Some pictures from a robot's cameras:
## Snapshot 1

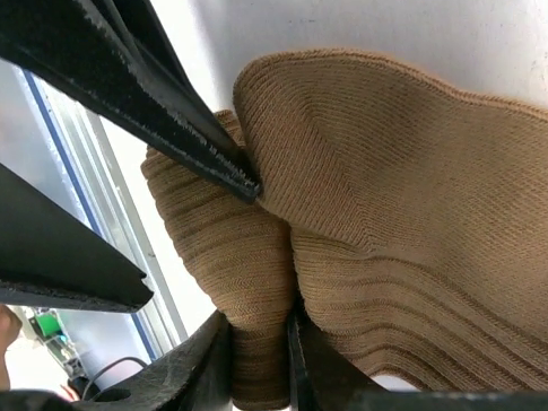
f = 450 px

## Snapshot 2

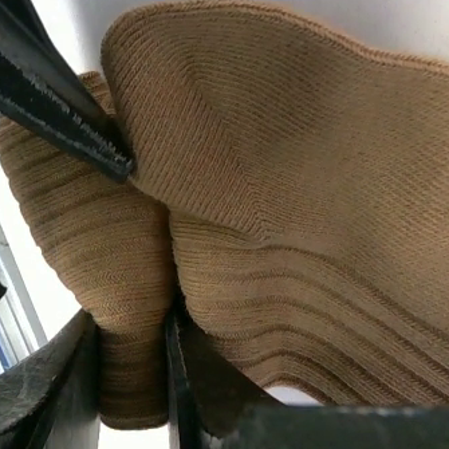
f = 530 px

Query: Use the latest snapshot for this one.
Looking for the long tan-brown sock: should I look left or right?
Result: Right
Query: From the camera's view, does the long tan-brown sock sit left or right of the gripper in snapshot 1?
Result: Right
